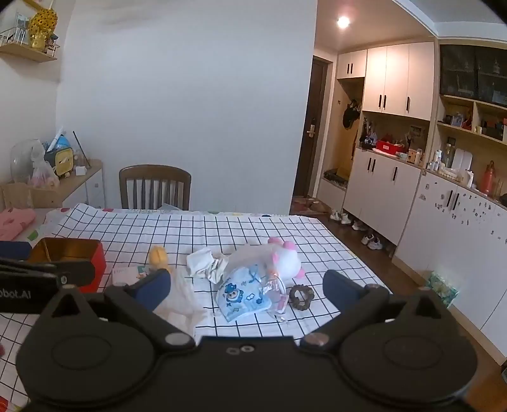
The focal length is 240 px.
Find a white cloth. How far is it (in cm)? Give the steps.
Position in the image: (201, 263)
Edges: (201, 277), (210, 249)
Span in the image = √((210 − 201)² + (277 − 249)²) = 29 px
True span ≈ 6.5 cm
Depth = focal length × true span / span in the image = 240 × 6.5 / 29 = 53.8 cm
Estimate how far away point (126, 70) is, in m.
1.047
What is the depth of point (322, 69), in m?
2.774
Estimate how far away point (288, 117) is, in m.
1.431
